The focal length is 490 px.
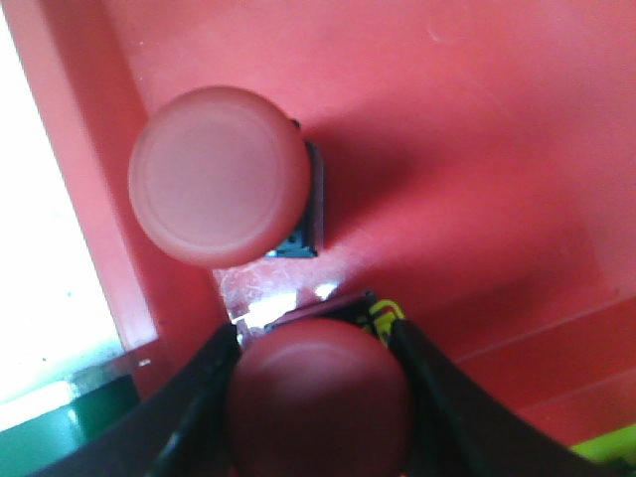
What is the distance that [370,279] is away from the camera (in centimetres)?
17.2

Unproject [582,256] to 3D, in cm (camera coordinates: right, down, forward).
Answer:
(8.8, 1.0, 16.2)

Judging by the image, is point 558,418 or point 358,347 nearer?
point 358,347

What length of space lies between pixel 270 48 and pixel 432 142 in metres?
0.07

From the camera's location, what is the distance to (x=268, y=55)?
0.18 meters

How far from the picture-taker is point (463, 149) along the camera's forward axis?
0.17 m

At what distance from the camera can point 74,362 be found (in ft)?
0.61

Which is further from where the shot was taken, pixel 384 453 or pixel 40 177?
pixel 40 177

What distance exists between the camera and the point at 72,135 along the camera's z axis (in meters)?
0.16

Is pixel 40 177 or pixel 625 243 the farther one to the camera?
pixel 40 177

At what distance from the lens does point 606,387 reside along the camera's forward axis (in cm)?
13.3

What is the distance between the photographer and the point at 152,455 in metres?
0.07

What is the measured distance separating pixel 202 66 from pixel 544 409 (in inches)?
6.28

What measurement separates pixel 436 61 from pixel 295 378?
0.13m

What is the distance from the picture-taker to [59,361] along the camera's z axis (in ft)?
0.61

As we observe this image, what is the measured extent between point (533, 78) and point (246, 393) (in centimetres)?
14.2

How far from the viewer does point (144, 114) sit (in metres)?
0.18

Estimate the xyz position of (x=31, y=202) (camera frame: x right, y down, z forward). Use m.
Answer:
(-0.111, -0.010, 0.192)

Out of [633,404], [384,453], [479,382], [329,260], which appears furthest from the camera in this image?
[329,260]

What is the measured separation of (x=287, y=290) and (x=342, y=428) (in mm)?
89

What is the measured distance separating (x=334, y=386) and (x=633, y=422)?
94 millimetres

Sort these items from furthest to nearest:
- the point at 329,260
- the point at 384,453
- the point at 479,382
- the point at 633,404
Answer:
1. the point at 329,260
2. the point at 479,382
3. the point at 633,404
4. the point at 384,453

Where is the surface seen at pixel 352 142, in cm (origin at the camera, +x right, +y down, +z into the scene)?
(1.3, -3.0, 17.5)
